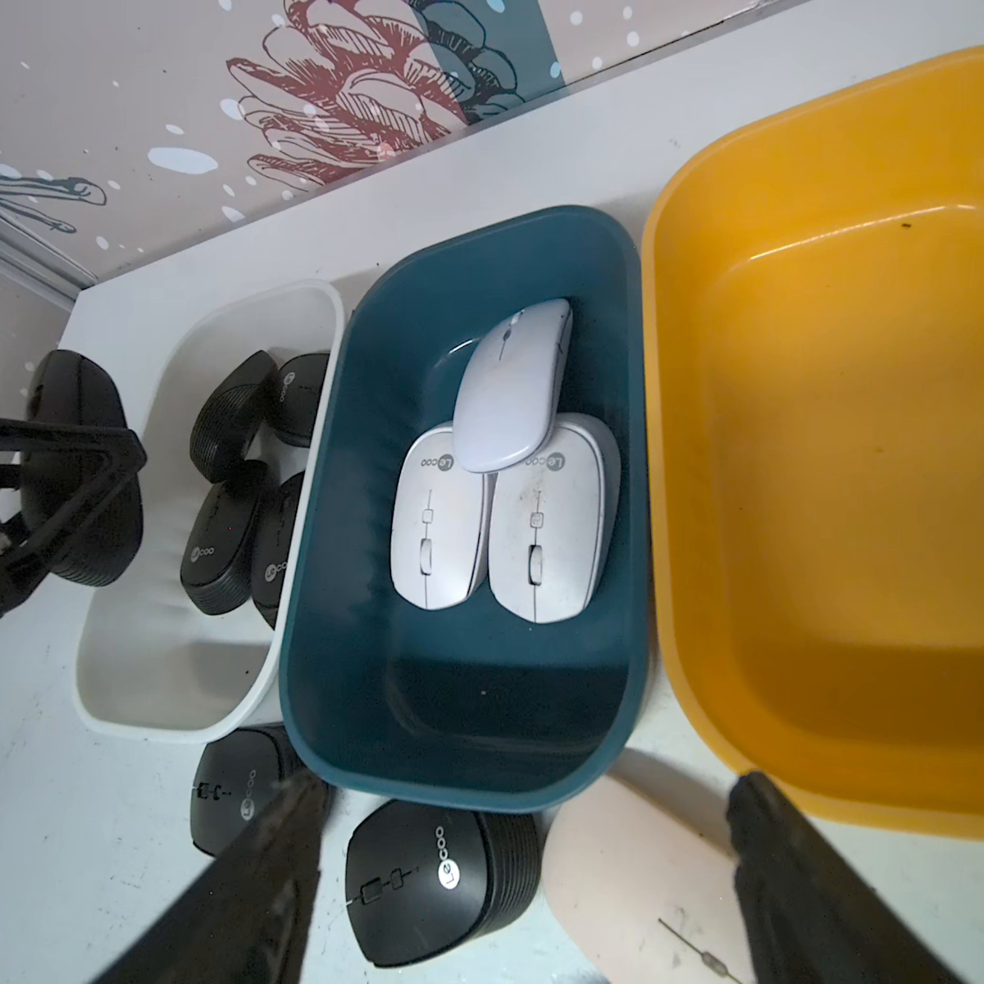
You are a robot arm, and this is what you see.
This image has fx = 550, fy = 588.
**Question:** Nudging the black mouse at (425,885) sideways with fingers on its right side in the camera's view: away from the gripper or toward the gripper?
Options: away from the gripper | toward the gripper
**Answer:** away from the gripper

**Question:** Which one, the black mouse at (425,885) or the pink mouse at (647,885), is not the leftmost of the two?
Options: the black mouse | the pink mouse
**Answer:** the pink mouse

